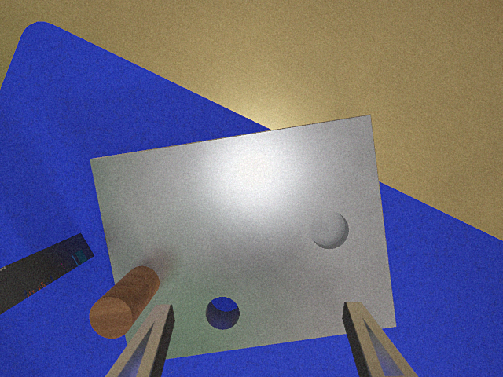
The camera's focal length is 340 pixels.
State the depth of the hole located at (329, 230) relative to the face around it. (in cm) 0.7cm
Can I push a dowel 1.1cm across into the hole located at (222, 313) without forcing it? yes
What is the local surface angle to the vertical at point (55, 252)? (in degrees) 0°
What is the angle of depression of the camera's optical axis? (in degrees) 84°
